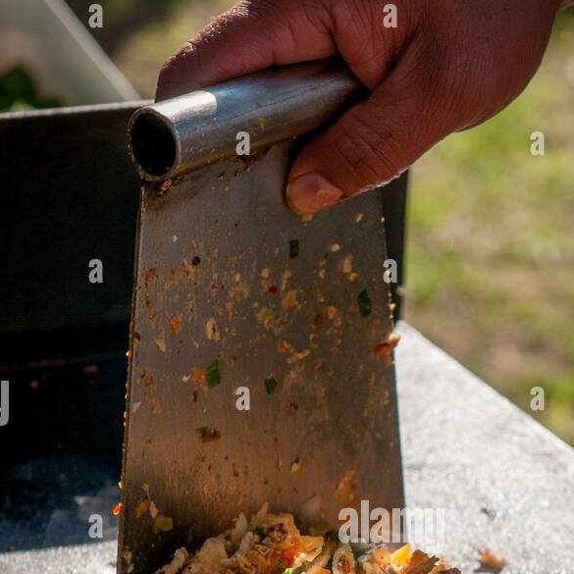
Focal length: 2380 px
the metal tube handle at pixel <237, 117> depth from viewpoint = 90.7 centimetres
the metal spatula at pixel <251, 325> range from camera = 97.0 centimetres
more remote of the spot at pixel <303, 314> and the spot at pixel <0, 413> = the spot at pixel <0, 413>
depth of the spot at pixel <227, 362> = 96.6 centimetres
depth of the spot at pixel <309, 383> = 100.3 centimetres
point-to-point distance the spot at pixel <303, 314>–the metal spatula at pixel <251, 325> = 3.0 centimetres
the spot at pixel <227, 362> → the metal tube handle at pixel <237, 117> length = 10.7 centimetres
